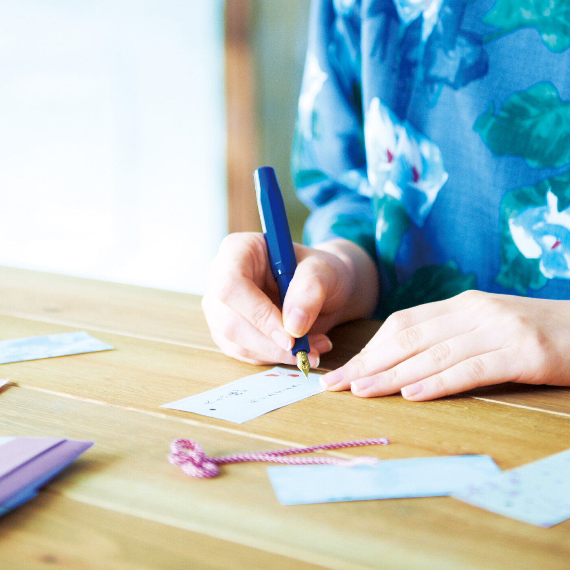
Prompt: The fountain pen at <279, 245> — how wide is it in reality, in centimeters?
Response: 1.6

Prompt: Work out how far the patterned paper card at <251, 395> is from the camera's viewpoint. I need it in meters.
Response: 0.527

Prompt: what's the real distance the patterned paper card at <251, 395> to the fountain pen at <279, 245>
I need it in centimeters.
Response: 12.1

